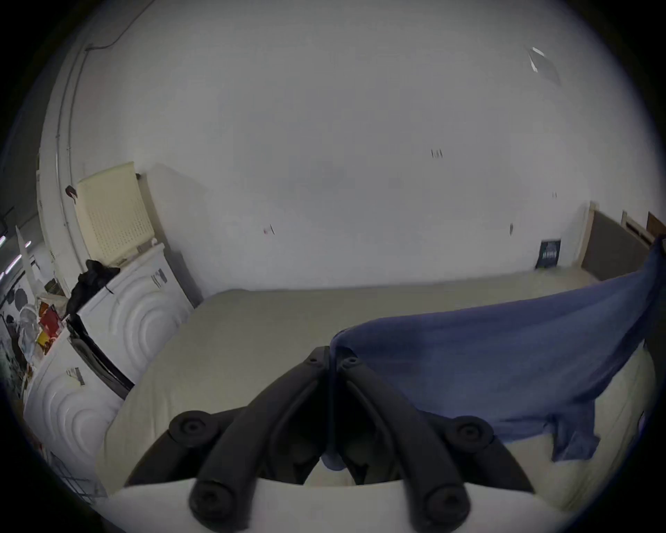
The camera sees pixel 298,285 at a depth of 843 mm.
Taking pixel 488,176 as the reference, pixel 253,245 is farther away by 288 mm.
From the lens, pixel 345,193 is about 622 mm away.
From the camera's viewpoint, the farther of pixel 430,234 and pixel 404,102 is pixel 430,234.
